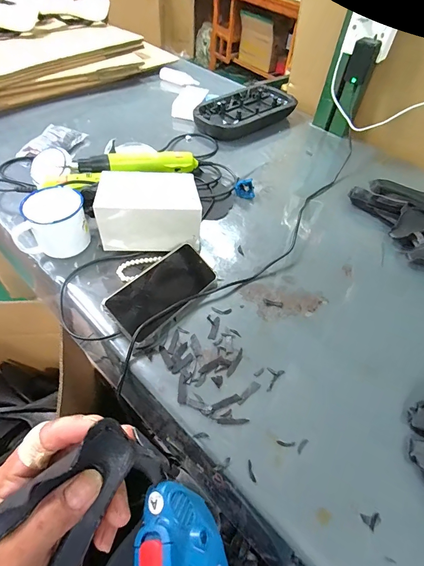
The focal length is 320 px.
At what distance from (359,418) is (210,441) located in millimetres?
186

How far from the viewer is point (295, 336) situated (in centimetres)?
46.8

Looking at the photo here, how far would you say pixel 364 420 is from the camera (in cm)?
39.7

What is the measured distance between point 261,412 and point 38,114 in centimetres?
89.7

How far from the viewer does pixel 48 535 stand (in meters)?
0.161

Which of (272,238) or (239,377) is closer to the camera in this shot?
(239,377)

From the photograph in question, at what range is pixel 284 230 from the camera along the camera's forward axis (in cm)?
60.8

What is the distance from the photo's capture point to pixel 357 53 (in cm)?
66.3

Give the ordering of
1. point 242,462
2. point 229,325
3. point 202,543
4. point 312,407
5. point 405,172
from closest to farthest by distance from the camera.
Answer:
point 202,543
point 242,462
point 312,407
point 229,325
point 405,172

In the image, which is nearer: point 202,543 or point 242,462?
point 202,543

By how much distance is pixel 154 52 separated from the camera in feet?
3.469

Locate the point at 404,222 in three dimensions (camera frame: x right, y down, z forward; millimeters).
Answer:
(363, -115, 613)

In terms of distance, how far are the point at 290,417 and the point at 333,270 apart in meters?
0.272

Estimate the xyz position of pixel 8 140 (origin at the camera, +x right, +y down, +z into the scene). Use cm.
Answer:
(-48.7, -34.0, 77.5)

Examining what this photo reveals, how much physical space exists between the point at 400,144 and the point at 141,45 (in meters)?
0.815

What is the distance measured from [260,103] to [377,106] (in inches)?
11.57

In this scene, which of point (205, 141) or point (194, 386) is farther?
point (205, 141)

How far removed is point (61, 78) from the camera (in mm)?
880

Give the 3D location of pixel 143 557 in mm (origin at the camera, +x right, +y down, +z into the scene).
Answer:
(-34, 136, 162)

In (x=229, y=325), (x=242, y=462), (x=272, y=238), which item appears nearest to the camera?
(x=242, y=462)

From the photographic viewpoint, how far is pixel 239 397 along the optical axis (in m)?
0.403

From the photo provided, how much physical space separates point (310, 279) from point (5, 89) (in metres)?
0.866

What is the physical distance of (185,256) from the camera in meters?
0.502
